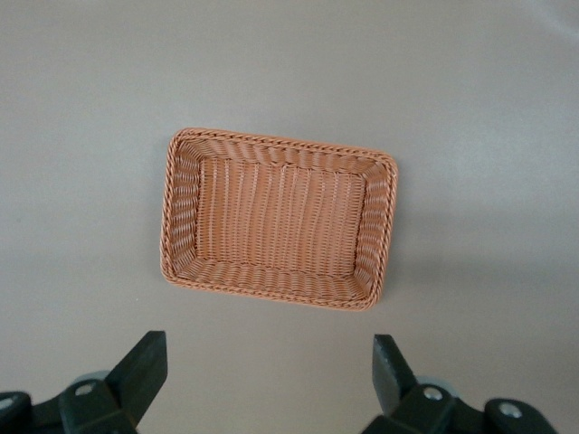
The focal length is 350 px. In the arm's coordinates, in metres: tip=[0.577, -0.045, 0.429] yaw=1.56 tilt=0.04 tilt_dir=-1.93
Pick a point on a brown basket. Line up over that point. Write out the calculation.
Brown basket: at (272, 217)
Where the gripper would land: (297, 239)
Gap right in the picture ≈ -0.040 m
Gap up in the picture ≈ 0.038 m
Picture right, in the arm's axes = (cos(yaw), sin(yaw)) = (cos(1.56), sin(1.56)) = (0.011, 1.000)
Picture up, in the arm's axes = (-sin(yaw), cos(yaw)) = (-1.000, 0.011)
Move = gap right × picture right + gap up × picture up = -0.040 × (0.011, 1.000) + 0.038 × (-1.000, 0.011) = (-0.038, -0.040) m
Goal = tip + move = (0.577, -0.045) + (-0.038, -0.040) = (0.539, -0.085) m
Distance to move = √((-0.038)² + (-0.040)²) = 0.055 m
Lined up to begin with (within 0.02 m)? 0.055 ≥ 0.02, so no
